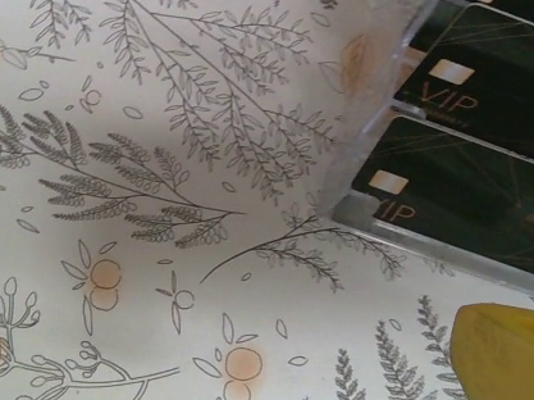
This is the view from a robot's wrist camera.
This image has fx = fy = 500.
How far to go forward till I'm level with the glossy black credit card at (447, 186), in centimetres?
~7.4 cm.

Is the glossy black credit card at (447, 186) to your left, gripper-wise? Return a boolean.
False

